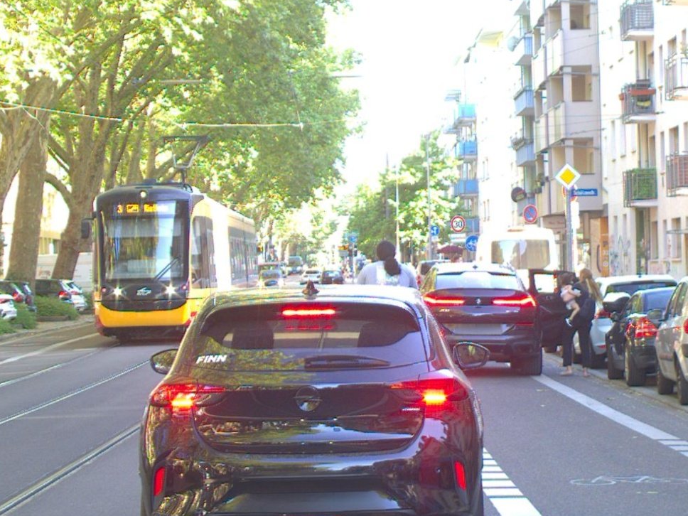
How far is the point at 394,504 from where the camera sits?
11260 mm

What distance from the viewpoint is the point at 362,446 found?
1134 centimetres

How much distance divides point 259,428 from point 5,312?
54.8m

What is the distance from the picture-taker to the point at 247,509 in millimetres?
11145

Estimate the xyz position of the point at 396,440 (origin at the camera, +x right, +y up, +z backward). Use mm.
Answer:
(247, -840, -11284)

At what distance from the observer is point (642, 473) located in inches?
724

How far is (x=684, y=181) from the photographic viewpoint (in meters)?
76.1

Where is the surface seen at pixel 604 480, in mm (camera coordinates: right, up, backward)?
(1896, -1613, -17670)

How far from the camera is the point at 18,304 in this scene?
69.1 metres

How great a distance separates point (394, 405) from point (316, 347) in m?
0.62

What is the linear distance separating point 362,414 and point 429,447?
350 mm

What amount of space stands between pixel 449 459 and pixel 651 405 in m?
16.8

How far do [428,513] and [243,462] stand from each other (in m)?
0.90

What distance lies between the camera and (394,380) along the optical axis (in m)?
11.3

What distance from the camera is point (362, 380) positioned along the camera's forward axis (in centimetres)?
1132

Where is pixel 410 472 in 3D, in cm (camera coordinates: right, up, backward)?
(31, -99, -1129)

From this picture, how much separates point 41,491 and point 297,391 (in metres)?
6.49

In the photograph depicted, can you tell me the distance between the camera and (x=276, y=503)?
11.2m
